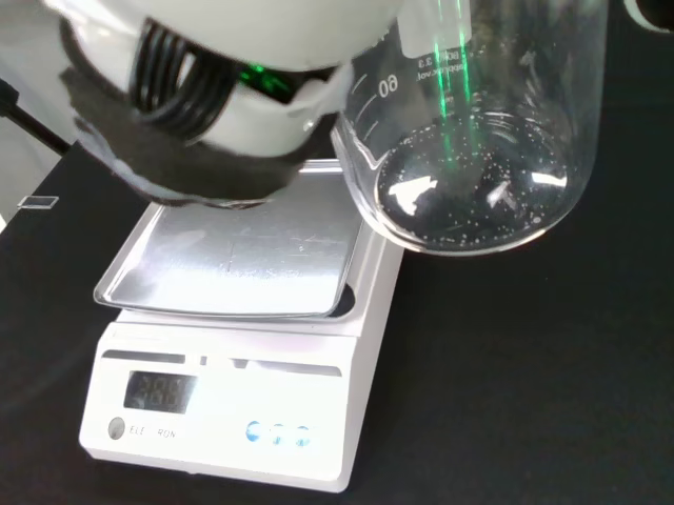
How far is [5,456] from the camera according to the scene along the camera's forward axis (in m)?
0.475

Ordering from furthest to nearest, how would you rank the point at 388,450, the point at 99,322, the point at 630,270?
the point at 99,322 → the point at 630,270 → the point at 388,450

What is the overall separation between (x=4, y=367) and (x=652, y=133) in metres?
0.591

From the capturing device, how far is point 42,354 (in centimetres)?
54.0

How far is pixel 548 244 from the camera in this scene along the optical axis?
0.509m

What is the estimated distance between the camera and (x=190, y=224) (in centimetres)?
49.3

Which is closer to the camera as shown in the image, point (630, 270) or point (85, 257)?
point (630, 270)

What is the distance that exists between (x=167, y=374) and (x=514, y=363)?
0.769ft

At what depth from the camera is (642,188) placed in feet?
1.739

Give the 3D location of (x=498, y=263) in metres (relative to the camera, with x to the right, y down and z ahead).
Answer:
(0.125, 0.008, 0.506)

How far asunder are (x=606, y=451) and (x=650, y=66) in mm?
425

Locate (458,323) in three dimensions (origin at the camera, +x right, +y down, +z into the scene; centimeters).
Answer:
(8.7, 5.2, 47.4)

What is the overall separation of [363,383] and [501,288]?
139mm

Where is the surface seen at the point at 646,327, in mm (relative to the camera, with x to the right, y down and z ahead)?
(207, 50, 440)

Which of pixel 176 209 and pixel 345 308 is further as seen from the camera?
pixel 176 209

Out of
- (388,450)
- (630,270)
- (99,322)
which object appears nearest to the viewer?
(388,450)

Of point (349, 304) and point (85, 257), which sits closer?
point (349, 304)

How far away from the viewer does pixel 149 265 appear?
1.537ft

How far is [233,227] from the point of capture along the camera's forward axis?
0.479 metres

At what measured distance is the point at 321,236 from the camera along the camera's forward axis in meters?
0.453

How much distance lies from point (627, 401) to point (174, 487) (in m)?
0.296

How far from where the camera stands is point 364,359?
422 millimetres

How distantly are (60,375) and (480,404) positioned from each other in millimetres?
330
